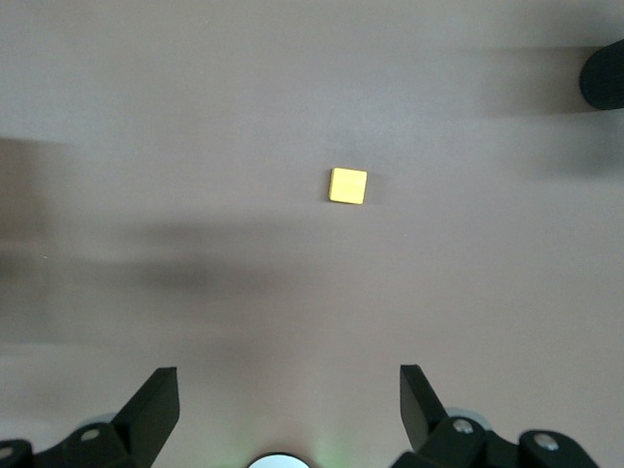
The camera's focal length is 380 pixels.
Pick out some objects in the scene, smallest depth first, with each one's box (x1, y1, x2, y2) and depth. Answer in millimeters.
1. black cylinder: [579, 40, 624, 110]; 551 mm
2. yellow cube: [330, 168, 368, 204]; 574 mm

